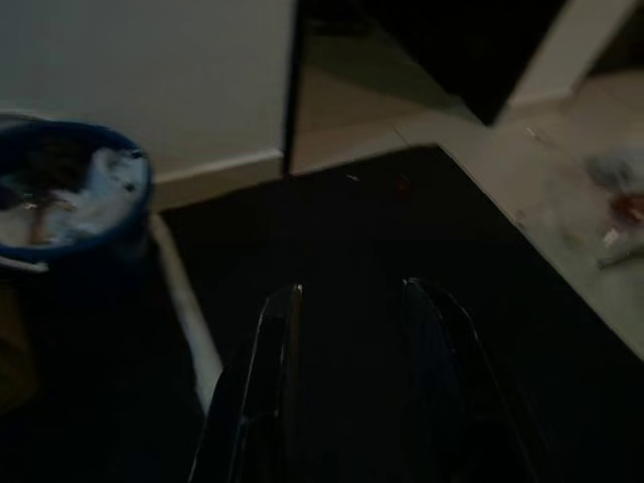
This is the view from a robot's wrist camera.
**Which has the larger distance to the camera, the surface at column 157, row 314 or the surface at column 606, row 269?**
the surface at column 606, row 269

**the surface at column 173, row 338 vs the surface at column 567, row 311, which is further away**
the surface at column 567, row 311

**Depth of the surface at column 593, row 166 from the viewer? No need to be exact.**
134 centimeters

**What's the z-distance of the surface at column 233, row 246 from the camera? No need to be exact.**
93 centimeters

**Now find how far the surface at column 625, row 168 is from the surface at column 606, row 269. No need to be exact.**
40 centimeters

**how far away is the surface at column 625, row 168 from the camera in this shot
No need to be exact.**
128 centimeters

